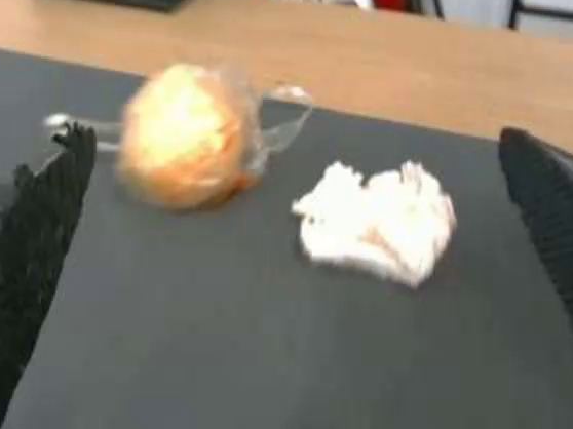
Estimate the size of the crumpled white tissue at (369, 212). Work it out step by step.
Real size: about 8.9 cm
Edges: (302, 195), (452, 234)
Apparent size = sqrt((452 - 302)^2 + (234 - 195)^2) = 155 px
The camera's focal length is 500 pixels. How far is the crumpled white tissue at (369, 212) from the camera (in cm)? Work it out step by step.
Distance = focal length * real size / apparent size = 500 * 8.9 / 155 = 28.7 cm
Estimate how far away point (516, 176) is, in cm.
12.4
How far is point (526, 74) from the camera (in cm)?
48.3
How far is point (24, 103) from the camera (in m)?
0.403
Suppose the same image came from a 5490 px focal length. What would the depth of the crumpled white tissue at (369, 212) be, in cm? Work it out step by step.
Distance = focal length * real size / apparent size = 5490 * 8.9 / 155 = 315.2 cm
